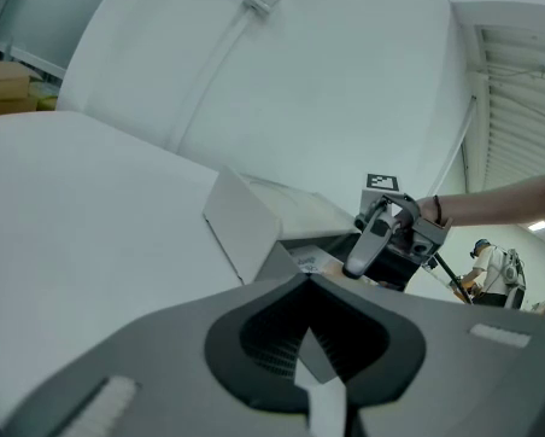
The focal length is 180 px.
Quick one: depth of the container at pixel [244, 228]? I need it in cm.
About 19.5 cm
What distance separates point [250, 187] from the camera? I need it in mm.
About 199 mm
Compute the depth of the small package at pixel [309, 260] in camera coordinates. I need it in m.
About 0.209 m
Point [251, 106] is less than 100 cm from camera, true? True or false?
True
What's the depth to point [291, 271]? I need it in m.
About 0.157 m
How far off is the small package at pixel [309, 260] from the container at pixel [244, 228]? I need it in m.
About 0.082 m
